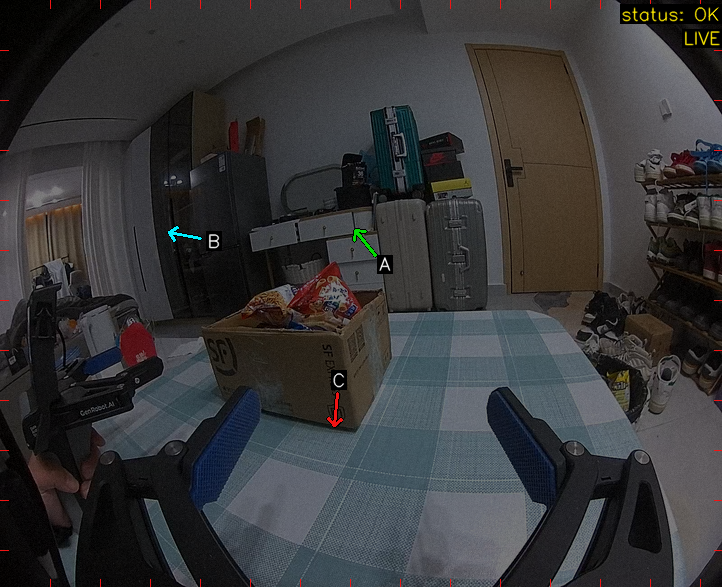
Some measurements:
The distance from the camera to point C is 0.30 m.
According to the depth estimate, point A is 1.93 m from the camera.
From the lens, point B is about 2.45 m away.
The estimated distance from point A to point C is 1.78 m.
